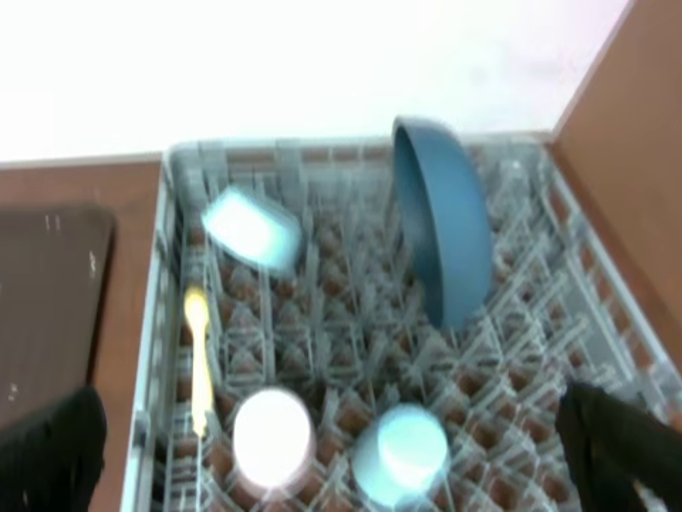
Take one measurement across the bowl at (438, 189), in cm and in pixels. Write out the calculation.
Actual size ≈ 17.1 cm
Opposite edges: (426, 121), (463, 325)
Size in pixels = √((463 - 426)² + (325 - 121)²) = 207 px
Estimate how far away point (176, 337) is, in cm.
49.4
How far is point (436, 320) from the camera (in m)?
0.460
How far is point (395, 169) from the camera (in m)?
0.501
